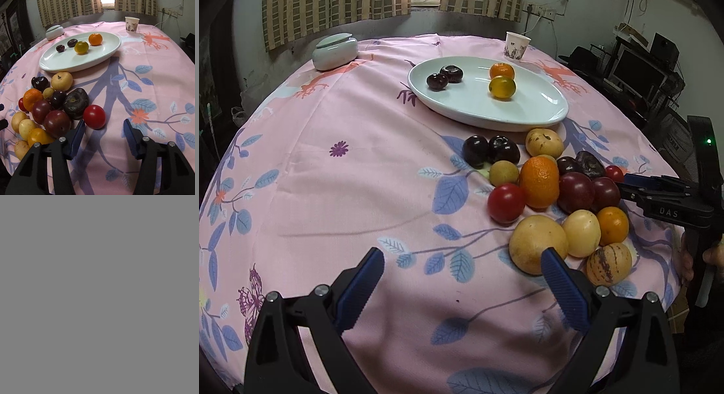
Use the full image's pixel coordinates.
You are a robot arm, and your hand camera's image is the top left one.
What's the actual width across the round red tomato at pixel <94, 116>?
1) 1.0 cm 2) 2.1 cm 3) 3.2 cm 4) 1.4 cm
3
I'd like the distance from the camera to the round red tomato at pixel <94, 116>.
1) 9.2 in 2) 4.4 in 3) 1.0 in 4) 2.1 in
2
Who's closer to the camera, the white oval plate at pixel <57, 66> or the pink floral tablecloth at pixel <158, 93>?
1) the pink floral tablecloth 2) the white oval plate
1
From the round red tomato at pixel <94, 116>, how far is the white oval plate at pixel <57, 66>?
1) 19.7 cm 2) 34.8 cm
1
